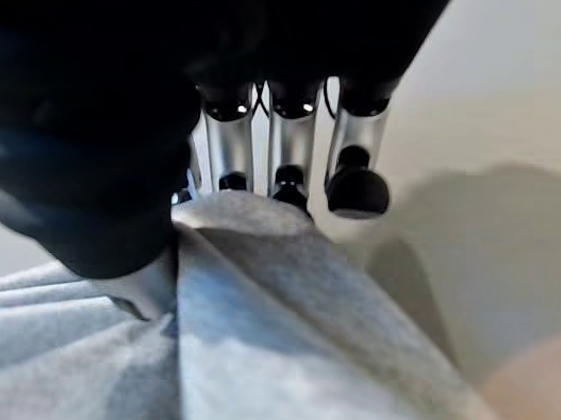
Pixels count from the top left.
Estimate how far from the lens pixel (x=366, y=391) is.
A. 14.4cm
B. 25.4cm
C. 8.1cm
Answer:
C.
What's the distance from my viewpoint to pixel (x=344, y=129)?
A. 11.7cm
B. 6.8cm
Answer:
A.
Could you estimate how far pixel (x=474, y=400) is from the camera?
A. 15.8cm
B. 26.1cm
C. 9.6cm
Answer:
C.
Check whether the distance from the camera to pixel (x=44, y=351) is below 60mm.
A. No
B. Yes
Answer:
A.
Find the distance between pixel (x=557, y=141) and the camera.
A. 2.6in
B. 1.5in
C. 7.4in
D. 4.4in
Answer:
C.
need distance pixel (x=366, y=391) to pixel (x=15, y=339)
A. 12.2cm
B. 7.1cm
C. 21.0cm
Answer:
A.
